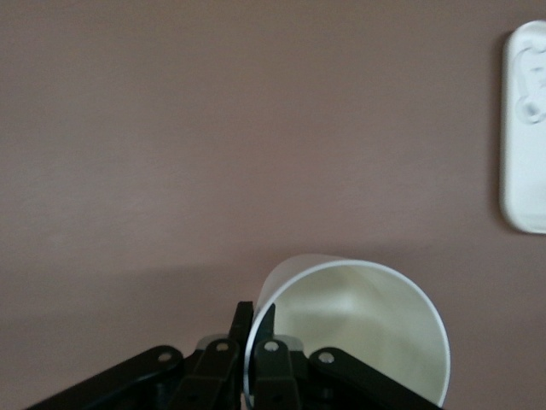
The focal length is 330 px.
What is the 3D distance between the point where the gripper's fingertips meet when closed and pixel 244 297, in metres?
0.136

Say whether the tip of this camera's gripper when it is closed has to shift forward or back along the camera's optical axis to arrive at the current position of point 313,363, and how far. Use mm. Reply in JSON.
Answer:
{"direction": "back", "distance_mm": 56}

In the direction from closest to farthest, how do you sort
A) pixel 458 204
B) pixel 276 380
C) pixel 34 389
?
pixel 276 380, pixel 34 389, pixel 458 204

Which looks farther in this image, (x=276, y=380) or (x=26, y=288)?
(x=26, y=288)

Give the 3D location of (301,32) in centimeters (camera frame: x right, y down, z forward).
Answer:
(2.5, -17.2, 32.0)

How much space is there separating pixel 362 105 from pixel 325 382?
28.0 cm

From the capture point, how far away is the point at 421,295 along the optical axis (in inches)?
5.10

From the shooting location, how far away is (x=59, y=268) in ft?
0.905

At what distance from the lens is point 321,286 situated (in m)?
0.197

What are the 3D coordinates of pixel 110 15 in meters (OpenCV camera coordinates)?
(-0.147, -0.172, 0.292)

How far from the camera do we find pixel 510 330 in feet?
1.109

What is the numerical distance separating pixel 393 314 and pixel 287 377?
8.3 cm

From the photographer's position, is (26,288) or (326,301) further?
(26,288)

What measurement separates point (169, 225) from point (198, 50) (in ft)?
0.534

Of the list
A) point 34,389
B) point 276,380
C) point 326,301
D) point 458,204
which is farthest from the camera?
point 458,204

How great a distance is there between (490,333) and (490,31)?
0.319 metres

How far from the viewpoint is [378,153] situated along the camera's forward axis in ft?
1.069

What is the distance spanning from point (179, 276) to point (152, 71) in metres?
0.185

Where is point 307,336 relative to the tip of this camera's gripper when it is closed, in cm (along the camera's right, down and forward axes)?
(2.9, 1.3, 3.2)

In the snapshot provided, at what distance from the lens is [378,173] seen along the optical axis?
1.065 ft

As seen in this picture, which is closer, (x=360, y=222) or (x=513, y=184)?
(x=360, y=222)

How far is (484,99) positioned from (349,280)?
28.4 cm

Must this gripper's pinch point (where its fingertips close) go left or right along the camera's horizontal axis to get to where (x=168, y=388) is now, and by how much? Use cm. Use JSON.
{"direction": "left", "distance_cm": 2.5}

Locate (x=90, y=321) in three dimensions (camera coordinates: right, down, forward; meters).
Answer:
(-0.157, 0.095, 0.277)

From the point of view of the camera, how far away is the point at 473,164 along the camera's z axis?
341mm

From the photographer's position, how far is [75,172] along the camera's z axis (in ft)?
0.924

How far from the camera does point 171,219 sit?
0.292 meters
